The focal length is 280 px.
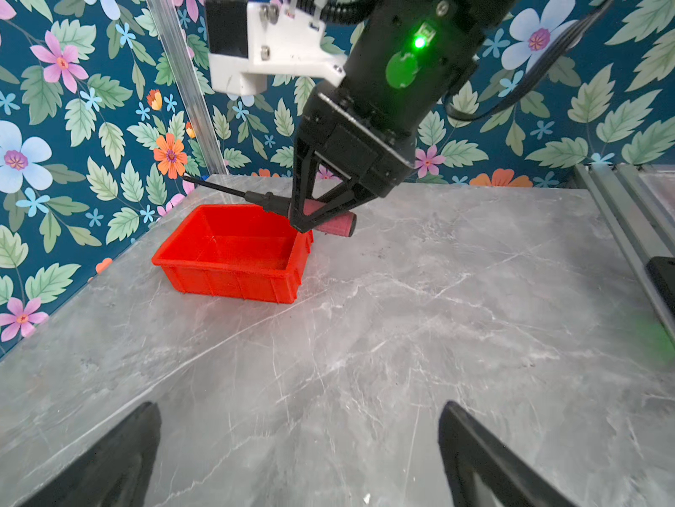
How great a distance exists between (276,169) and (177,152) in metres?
0.224

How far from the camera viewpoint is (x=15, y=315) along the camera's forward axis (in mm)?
365

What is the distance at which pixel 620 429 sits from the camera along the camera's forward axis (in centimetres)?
24.4

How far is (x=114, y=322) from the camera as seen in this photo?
35.0 cm

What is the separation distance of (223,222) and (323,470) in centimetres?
35.1

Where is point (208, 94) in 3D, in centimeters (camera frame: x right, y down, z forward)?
(-27.7, -31.7, 57.6)

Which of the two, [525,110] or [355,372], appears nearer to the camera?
[355,372]

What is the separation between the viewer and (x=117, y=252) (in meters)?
0.493

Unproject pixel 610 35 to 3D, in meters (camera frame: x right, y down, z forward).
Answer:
(0.362, -0.273, 0.418)

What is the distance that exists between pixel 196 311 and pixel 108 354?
0.110 m

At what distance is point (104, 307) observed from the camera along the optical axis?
37.0 cm

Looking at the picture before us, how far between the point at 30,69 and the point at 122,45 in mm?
158

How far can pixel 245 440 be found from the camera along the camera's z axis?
0.805 feet

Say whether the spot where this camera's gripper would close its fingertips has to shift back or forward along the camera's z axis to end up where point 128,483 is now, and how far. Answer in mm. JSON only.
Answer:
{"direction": "back", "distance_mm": 22}

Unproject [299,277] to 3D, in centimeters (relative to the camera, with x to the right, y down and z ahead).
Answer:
(-5.2, 2.9, 36.5)

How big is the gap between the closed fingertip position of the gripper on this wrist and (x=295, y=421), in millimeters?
188

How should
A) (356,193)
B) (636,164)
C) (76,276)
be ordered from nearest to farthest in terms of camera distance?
(356,193)
(76,276)
(636,164)

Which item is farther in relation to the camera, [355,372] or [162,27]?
[162,27]

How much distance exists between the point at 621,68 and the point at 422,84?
1.597 ft

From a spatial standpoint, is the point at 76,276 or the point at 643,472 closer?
the point at 643,472

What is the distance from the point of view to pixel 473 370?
282 millimetres

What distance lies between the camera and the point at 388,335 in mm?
314

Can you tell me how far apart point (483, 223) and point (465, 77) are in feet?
1.076

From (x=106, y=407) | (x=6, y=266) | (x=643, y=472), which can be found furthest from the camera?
(x=6, y=266)

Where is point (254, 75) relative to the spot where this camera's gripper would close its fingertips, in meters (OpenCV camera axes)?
(-0.043, -0.156, 0.080)

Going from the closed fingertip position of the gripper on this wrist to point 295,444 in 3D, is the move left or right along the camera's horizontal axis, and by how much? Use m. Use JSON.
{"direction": "left", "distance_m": 0.027}

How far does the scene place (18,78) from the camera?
342mm
